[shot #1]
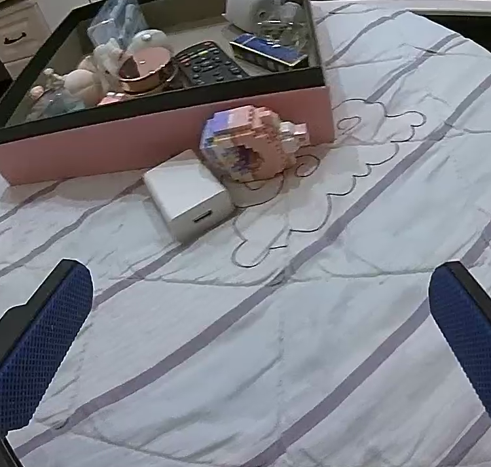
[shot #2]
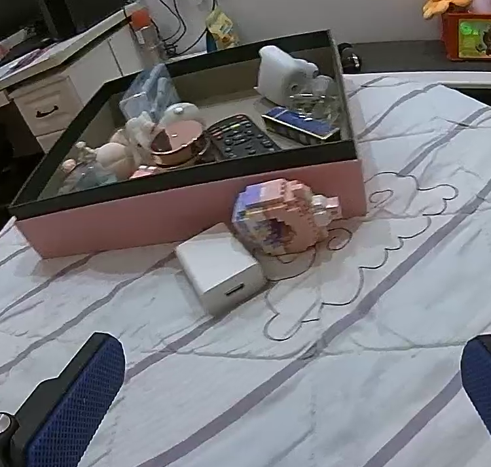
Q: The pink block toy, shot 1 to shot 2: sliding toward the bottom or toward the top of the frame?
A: Toward the bottom.
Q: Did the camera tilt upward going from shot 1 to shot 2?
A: Yes.
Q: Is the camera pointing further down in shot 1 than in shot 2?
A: Yes.
